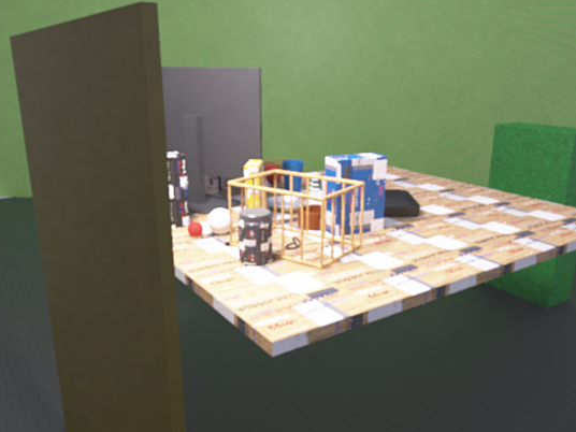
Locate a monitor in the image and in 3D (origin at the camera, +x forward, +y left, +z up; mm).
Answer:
[213,126], at (1568, 221, 266)

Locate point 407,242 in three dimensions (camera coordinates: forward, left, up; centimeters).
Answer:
(132.3, -30.4, -6.7)

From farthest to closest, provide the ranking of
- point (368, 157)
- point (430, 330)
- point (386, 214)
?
point (430, 330) → point (386, 214) → point (368, 157)

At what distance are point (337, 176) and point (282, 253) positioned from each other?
26.0 centimetres

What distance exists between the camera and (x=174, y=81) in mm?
1629

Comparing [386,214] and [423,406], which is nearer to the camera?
[386,214]

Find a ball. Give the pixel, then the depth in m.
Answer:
(219,221), 1.352 m

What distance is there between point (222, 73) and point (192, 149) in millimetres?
253

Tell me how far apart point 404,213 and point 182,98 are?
0.760 m

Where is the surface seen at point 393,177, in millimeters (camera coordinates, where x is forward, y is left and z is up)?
(2078, -420, 151)

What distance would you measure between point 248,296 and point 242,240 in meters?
0.173

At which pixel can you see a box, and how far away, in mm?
(374, 191), 1378 mm

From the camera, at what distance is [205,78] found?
1545 mm

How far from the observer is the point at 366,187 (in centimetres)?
136.5

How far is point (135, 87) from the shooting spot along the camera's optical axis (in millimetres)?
668

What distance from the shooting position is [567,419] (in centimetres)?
198.6

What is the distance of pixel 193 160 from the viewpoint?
5.298 ft

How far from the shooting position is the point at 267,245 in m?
1.158

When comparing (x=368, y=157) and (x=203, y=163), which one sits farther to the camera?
(x=203, y=163)

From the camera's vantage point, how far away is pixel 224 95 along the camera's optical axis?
1514mm

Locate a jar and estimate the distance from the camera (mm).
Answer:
[255, 236], 1141 mm
